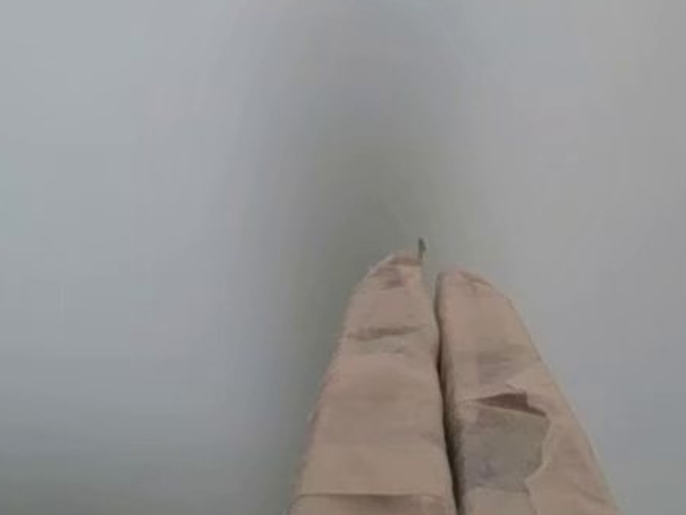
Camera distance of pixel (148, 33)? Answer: 587 mm
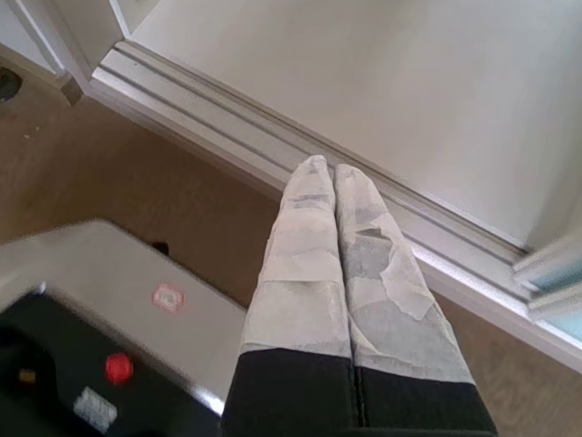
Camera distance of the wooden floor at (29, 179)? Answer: 905 mm
